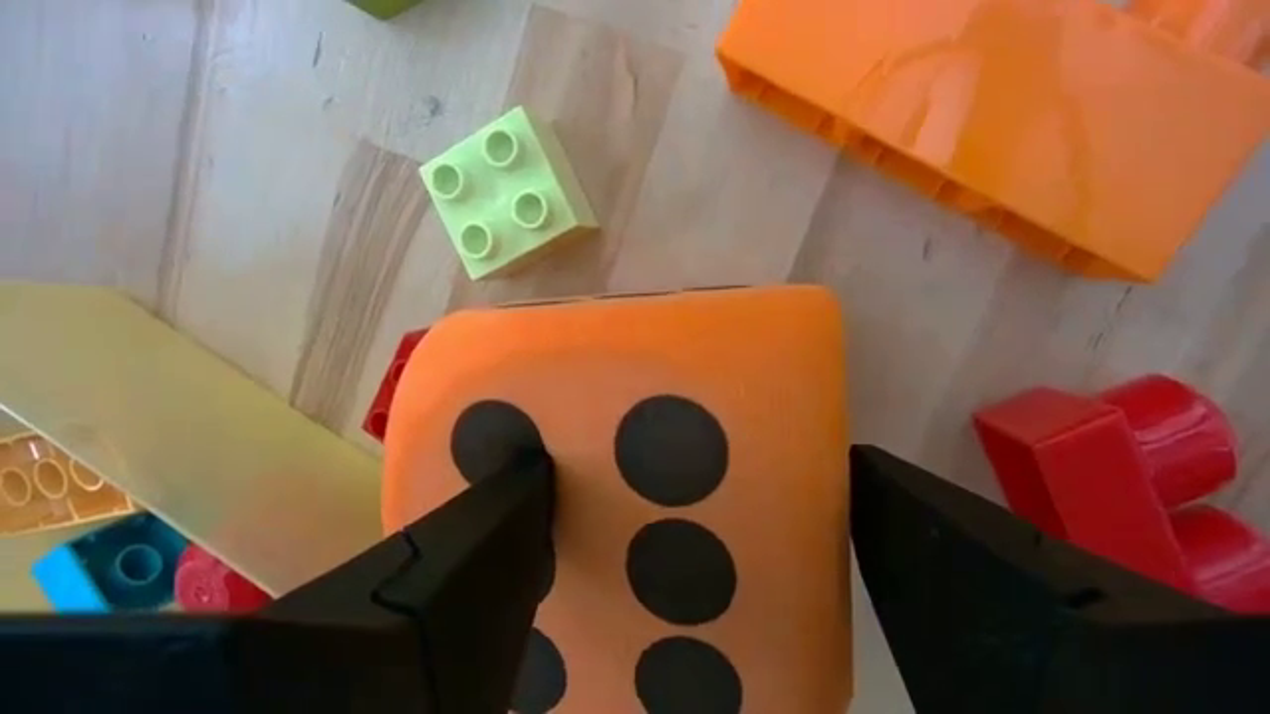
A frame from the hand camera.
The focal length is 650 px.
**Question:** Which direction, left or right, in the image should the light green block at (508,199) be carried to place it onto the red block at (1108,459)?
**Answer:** right

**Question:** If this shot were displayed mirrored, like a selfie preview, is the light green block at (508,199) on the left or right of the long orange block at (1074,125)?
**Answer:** right

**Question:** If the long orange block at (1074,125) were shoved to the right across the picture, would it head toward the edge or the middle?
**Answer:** the edge

